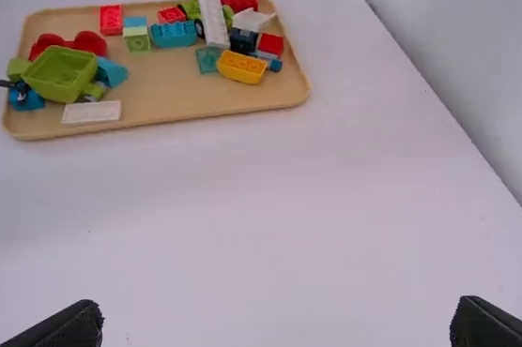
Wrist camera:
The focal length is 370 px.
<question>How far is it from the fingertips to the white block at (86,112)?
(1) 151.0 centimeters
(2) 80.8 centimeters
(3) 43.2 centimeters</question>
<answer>(3)</answer>
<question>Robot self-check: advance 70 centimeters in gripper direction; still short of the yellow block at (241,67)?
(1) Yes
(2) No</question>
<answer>(2)</answer>
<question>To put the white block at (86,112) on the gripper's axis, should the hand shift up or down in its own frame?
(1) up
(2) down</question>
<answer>(2)</answer>
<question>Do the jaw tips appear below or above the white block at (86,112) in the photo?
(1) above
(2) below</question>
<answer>(2)</answer>
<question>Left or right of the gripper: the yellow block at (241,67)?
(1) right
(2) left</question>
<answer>(2)</answer>
